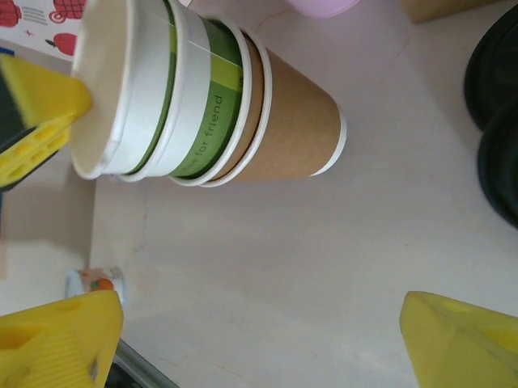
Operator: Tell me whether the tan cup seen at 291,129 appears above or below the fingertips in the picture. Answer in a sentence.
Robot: The tan cup seen at 291,129 appears above the fingertips in the picture.
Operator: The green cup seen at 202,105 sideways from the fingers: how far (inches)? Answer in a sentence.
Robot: Lining my fingers up with the green cup seen at 202,105 takes a sideways move of 0.9 in left.
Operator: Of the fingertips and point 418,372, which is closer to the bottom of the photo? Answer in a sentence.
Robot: Point 418,372 is nearer the bottom of the photo than the fingertips.
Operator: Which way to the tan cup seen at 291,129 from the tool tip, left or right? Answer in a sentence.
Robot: Relative to the gripper, the tan cup seen at 291,129 is on the right.
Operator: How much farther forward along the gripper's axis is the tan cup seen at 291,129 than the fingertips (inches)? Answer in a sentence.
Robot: Looking down the gripper's axis, the fingertips are behind the tan cup seen at 291,129 by 3.6 in.
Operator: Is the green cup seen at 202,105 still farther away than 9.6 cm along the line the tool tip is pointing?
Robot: No
